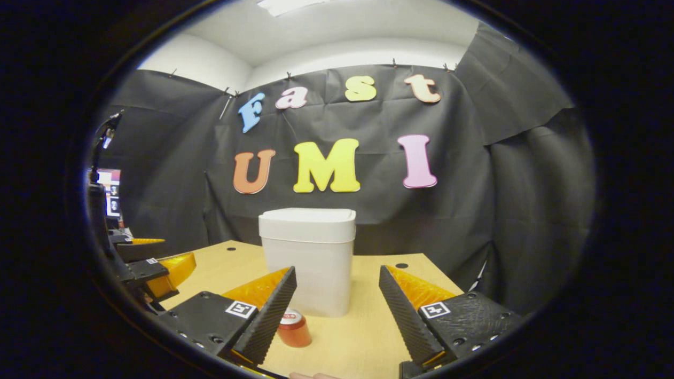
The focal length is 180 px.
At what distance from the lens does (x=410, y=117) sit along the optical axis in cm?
79.4

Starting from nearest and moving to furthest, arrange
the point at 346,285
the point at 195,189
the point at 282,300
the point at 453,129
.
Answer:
the point at 282,300, the point at 346,285, the point at 453,129, the point at 195,189

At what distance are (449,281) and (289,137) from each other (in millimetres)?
1111

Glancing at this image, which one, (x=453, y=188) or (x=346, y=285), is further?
(x=453, y=188)

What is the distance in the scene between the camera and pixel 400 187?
0.772 m

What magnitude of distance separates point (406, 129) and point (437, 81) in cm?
51.3

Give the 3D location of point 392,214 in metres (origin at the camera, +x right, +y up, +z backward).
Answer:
(0.264, -0.137, -0.775)

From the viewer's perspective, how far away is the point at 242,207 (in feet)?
3.040

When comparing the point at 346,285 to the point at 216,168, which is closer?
the point at 346,285

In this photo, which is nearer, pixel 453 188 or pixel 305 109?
pixel 453 188

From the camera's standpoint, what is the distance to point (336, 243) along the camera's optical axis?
29.8 cm

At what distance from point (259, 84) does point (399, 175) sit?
1537 millimetres

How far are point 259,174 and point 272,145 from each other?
21.2 centimetres

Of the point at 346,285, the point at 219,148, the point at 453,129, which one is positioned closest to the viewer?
the point at 346,285

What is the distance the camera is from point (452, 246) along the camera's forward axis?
2.248 feet

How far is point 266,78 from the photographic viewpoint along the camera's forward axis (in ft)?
3.976

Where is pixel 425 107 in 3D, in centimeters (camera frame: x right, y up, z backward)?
(49.9, 53.4, -76.3)

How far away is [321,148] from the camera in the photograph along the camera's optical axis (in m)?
0.888

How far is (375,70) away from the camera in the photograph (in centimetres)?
87.7

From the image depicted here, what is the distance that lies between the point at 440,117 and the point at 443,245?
77.8cm

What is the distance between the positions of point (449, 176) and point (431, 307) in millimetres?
847

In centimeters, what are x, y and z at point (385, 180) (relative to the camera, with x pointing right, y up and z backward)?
(23.7, 5.2, -80.2)

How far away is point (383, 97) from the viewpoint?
33.67 inches
